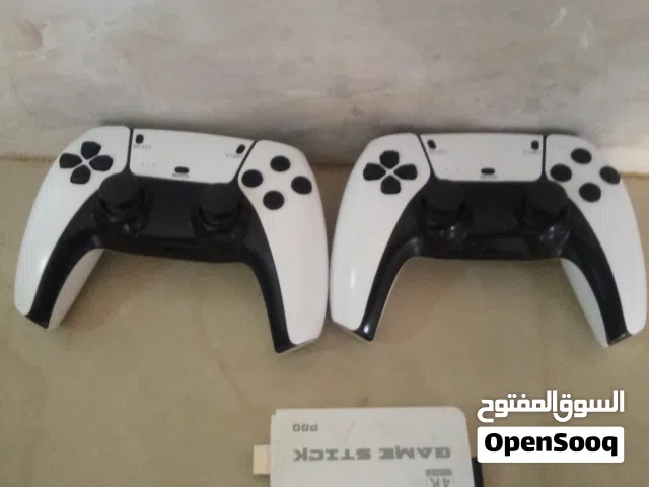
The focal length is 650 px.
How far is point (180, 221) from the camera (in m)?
0.30
